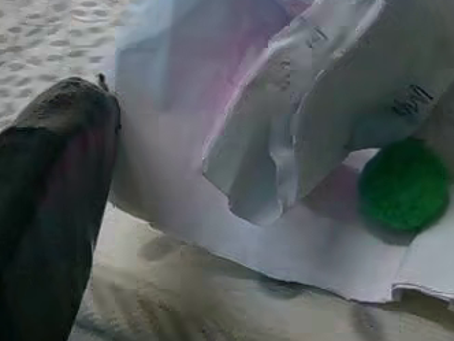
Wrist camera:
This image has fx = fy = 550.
In this wrist-camera shot, is the crumpled white wrapper seen at [260, 23] to the right or the left of the small green ball seen at [402, 186]? Left
Vertically in the image, from the crumpled white wrapper seen at [260, 23] to the small green ball seen at [402, 186]: up or down? Down
From this view, does the small green ball seen at [402, 186] appear wider than 0.03 metres? (Y/N) N
